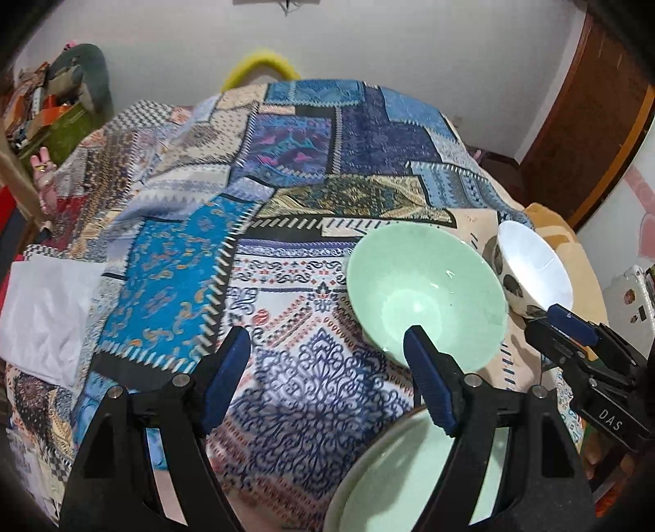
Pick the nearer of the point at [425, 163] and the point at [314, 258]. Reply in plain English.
It's the point at [314, 258].
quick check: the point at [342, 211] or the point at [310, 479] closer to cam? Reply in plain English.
The point at [310, 479] is the nearer one.
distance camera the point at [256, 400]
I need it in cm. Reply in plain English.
It's 17.1 cm away.
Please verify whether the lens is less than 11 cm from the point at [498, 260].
nope
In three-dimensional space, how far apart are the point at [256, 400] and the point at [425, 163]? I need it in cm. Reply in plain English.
About 45.0 cm, straight-line.
